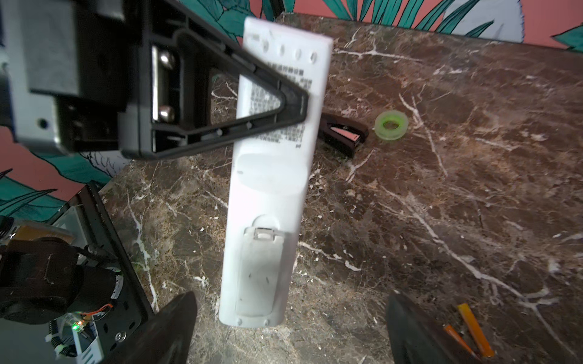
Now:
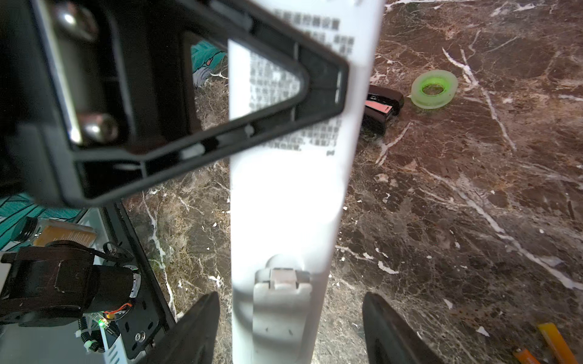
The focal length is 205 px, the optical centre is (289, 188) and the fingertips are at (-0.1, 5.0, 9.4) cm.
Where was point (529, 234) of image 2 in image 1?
[454, 239]
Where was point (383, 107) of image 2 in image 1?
[352, 136]
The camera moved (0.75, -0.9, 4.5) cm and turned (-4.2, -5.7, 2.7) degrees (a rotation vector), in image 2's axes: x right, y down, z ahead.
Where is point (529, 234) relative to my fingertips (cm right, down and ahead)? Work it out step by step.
Same point in image 1: (454, 239)
Lens distortion: small
Corrected for the turn = (454, 239) rotated by (4.2, 5.7, -2.7) degrees = (490, 218)
Disparity in x = 490 - 529 = -39 px
Pixels from centre = 490 - 289 = 201 px
Depth = (focal length * move right - pixels from centre * move ahead) / disparity = (205 * 0.75 - 201 * 4.5) / (-39) = (153.75 - 904.5) / (-39) = -750.75 / (-39) = 19.2 cm
Right of the camera ~ 22.6 cm
Down from the camera ~ 4.0 cm
Offset = (right, down, depth) - fingertips = (22.6, 4.0, 19.2) - (-0.1, 5.0, 9.4) = (22.7, -1.0, 9.8) cm
Is that point where the fingertips would close? no
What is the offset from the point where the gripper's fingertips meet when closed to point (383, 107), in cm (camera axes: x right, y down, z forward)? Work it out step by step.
Same point in image 1: (352, 136)
Lens distortion: small
Corrected for the turn = (352, 136) rotated by (4.2, 5.7, -2.7) degrees = (374, 114)
Disparity in x = 374 - 383 = -9 px, too small to triangulate
Depth by eye ~ 27.4 cm
Right of the camera ~ 12.6 cm
Down from the camera ~ -10.2 cm
Offset = (right, down, depth) - fingertips = (12.6, -10.2, 27.4) - (-0.1, 5.0, 9.4) = (12.7, -15.2, 18.0) cm
Is that point where the fingertips would close? no
